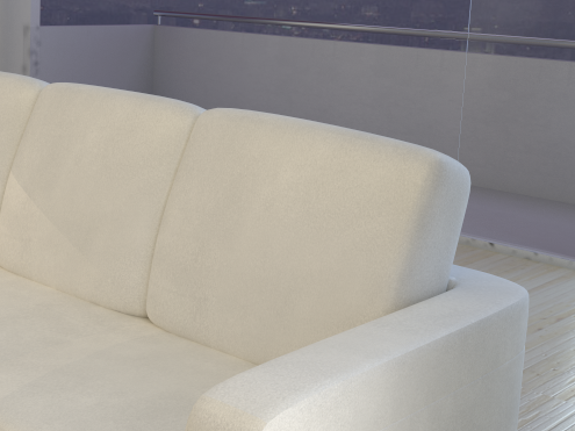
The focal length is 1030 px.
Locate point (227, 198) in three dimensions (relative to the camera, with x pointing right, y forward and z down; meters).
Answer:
(-0.13, 2.18, -0.04)

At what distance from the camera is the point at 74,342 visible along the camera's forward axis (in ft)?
7.05

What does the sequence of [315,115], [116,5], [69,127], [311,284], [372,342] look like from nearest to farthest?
[372,342] < [311,284] < [69,127] < [315,115] < [116,5]

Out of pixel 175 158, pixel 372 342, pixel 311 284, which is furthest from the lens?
pixel 175 158

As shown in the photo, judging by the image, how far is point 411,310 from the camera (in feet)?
6.20

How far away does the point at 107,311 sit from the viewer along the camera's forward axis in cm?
236

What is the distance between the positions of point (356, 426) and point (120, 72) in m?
5.85

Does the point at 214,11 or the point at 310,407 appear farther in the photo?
the point at 214,11

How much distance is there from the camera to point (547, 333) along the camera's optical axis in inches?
143

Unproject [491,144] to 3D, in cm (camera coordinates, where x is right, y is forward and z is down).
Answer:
(89, 463, -31)

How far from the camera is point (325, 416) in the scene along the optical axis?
1.53 m

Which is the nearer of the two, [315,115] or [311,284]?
[311,284]

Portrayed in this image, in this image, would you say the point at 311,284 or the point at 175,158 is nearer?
the point at 311,284

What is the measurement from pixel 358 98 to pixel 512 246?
1995mm

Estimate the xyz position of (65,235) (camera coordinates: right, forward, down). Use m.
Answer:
(-0.53, 2.45, 0.05)

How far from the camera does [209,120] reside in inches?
90.5

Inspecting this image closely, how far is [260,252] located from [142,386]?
37 centimetres

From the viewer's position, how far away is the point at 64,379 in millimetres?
1941

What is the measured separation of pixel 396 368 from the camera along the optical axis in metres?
1.67

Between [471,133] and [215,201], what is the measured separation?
106 inches

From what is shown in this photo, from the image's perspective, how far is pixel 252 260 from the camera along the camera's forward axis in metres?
2.11

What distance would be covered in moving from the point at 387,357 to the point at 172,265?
719mm

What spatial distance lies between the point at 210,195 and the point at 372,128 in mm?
4191
